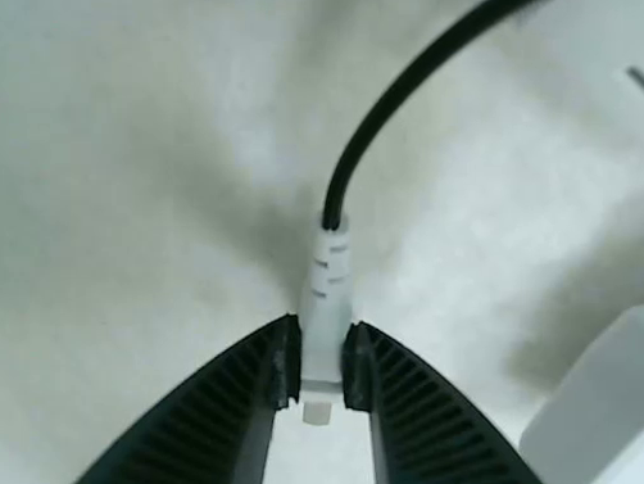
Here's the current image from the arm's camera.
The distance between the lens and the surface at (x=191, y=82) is 10.4cm.
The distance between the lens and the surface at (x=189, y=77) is 10.3cm.
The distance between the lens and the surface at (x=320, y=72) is 10.0cm.
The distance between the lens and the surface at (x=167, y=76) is 10.3cm.
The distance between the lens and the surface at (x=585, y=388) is 11.5cm.
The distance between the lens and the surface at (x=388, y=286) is 12.5cm.
